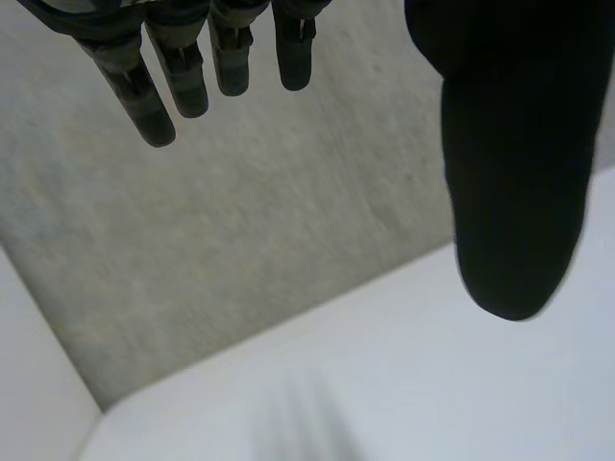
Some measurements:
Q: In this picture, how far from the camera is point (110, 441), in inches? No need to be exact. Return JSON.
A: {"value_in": 21}
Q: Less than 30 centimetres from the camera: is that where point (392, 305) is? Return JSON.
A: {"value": false}
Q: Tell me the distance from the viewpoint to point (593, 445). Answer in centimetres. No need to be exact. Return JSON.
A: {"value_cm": 26}
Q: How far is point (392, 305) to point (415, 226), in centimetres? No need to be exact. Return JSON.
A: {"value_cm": 20}
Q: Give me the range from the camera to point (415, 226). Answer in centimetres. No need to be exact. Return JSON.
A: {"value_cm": 72}
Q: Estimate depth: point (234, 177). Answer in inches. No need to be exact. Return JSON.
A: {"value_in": 25}
